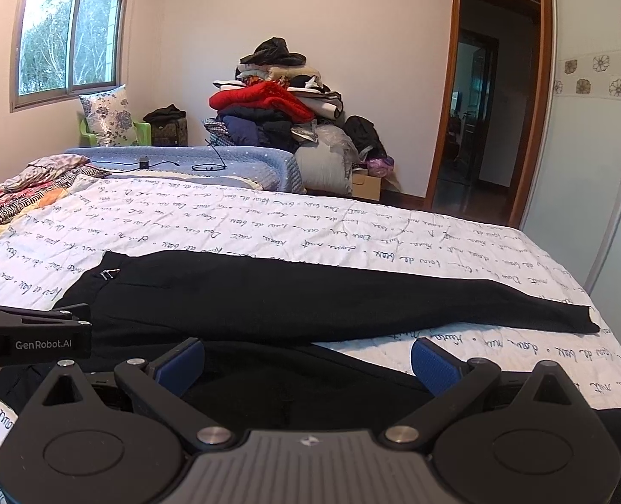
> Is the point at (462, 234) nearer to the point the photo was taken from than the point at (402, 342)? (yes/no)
no
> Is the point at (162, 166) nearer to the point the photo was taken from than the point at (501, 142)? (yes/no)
yes
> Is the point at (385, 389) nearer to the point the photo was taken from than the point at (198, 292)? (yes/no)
yes
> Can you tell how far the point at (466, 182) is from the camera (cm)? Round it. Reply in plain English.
Estimated at 368 centimeters.
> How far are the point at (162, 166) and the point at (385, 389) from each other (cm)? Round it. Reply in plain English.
My estimate is 136 centimeters.
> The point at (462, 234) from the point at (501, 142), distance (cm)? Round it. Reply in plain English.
Best guess: 391 centimeters.
